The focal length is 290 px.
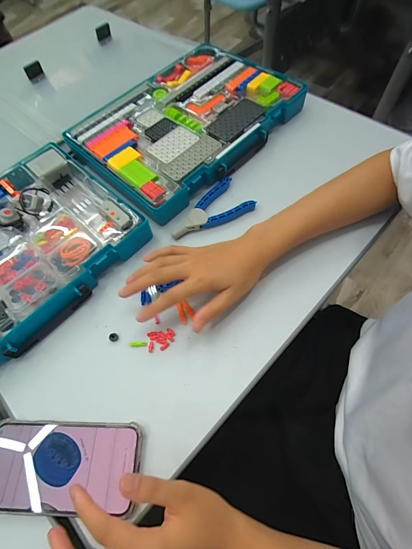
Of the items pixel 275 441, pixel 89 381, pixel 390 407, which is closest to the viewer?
pixel 390 407

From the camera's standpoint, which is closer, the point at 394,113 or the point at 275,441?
the point at 275,441

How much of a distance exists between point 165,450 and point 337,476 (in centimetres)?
27.9

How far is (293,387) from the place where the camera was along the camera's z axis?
47.5 cm

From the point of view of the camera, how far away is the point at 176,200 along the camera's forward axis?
42.1 cm

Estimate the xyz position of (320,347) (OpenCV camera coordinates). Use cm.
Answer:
(19.6, 12.6, 49.8)

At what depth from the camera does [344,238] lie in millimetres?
404

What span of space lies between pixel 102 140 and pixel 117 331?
0.316 metres

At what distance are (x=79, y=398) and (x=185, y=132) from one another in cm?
41.2

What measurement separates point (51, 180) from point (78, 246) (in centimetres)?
16.3

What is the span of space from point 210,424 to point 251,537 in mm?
99

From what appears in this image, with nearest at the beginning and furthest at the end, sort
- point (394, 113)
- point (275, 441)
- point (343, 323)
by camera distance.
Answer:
point (275, 441) < point (343, 323) < point (394, 113)

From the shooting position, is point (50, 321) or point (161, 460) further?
point (50, 321)

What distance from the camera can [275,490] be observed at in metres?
0.402

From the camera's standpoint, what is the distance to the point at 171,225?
1.393ft

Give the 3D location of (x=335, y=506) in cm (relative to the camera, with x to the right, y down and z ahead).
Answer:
(17.6, 31.7, 39.8)

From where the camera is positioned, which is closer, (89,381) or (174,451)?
(174,451)

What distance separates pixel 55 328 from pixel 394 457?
39.6cm

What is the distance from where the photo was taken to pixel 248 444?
0.430 metres

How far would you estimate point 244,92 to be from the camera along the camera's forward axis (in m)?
0.494

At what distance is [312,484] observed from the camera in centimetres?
41.2

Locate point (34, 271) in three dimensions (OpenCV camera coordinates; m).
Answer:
(-0.227, -0.004, 0.378)

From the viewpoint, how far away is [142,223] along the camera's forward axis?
39.3 cm
